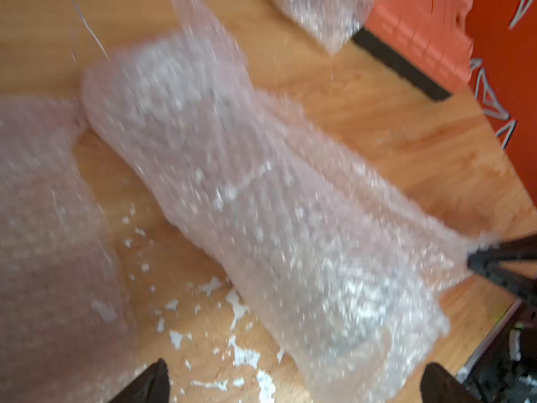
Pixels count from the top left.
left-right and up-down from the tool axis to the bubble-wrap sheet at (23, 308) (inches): left by 7.0, then down by 1.3
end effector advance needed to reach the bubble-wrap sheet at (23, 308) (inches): 2.6
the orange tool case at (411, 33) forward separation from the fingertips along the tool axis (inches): 14.1
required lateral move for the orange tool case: right
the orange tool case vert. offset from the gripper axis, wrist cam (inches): up by 5.7
